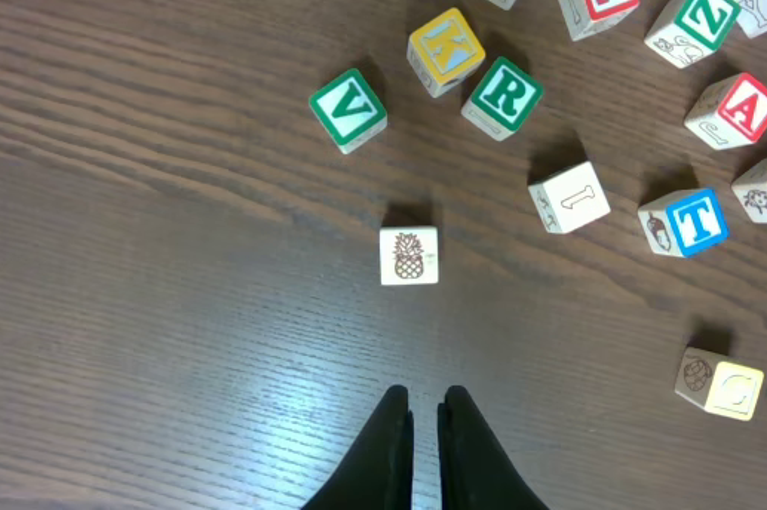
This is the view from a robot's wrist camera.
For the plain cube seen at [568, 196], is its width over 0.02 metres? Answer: Yes
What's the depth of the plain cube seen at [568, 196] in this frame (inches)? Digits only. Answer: 10.1
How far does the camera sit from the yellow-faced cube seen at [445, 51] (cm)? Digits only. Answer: 24.7
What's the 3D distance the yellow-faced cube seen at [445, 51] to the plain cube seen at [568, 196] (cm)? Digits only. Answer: 10.0
